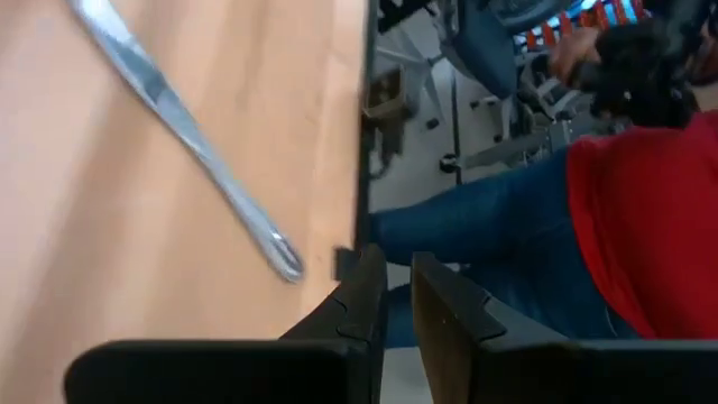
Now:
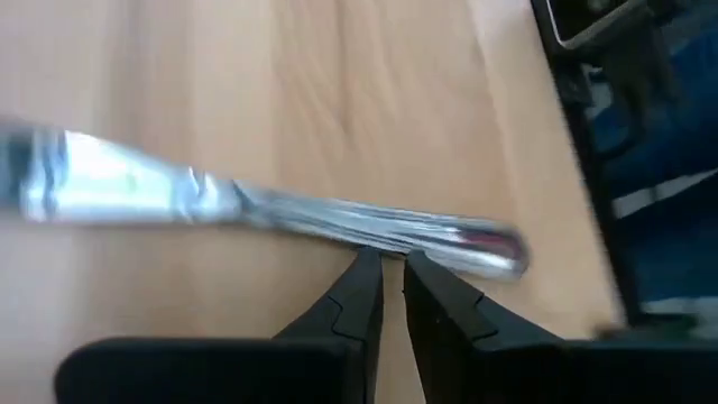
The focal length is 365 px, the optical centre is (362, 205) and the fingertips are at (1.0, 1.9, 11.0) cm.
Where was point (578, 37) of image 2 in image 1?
[372, 109]
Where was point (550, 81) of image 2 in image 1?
[357, 129]
